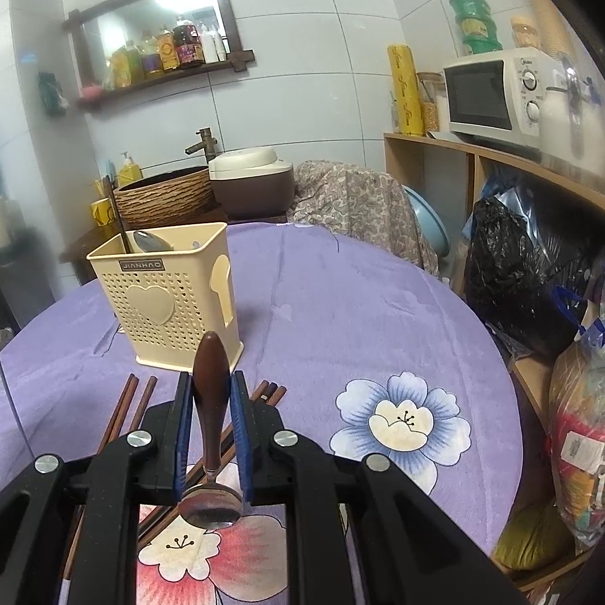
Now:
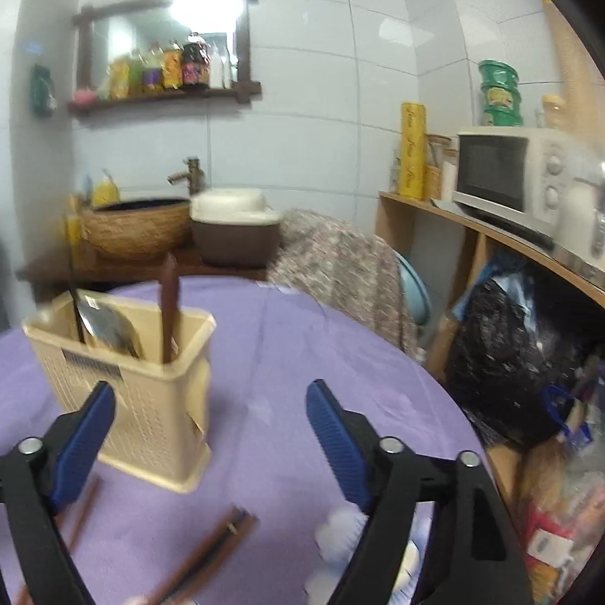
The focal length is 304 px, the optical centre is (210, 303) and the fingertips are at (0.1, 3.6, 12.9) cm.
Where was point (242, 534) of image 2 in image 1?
[273, 402]
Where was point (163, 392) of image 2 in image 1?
[192, 266]
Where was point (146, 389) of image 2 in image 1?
[181, 269]
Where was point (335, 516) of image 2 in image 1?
[353, 386]
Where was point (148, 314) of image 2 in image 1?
[178, 230]
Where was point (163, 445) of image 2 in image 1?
[200, 323]
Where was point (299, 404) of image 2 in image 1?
[316, 304]
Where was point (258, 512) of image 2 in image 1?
[286, 384]
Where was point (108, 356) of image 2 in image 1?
[152, 252]
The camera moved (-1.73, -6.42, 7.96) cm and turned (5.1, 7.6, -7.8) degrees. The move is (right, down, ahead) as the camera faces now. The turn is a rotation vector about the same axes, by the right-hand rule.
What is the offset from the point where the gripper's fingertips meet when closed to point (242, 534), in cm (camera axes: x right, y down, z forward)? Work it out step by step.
Match in image 1: (273, 402)
Lens distortion: too large to triangulate
Depth ≈ 19.5 cm
Right of the camera ≈ 2.6 cm
Down from the camera ≈ 19.0 cm
Offset = (right, down, depth) - fingertips = (2.6, 19.0, 19.5) - (0.1, 3.6, 12.9) = (2.5, 15.4, 6.6) cm
Between the fingers? no
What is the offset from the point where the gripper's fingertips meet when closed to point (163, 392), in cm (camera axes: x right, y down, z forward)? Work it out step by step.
Match in image 1: (192, 266)
Lens distortion: small
With the camera's turn undone = (192, 266) rotated by (-5.1, -7.6, 7.8) degrees = (155, 288)
Parallax in y = 288 - 392 = -104 px
Pixels from centre = 288 - 303 = -15 px
Depth = (focal length · move down - pixels from centre · move ahead) / parallax = (304 · (-6.42) - (-15) · 7.96) / (-104) = (-1951.68 - (-119.4)) / (-104) = -1832.28 / (-104) = 17.6 cm
Right of the camera ≈ -2.9 cm
Down from the camera ≈ 5.4 cm
Offset = (right, down, depth) - fingertips = (-2.9, 5.4, 17.6) - (0.1, 3.6, 12.9) = (-3.0, 1.8, 4.7) cm
Between the fingers? no
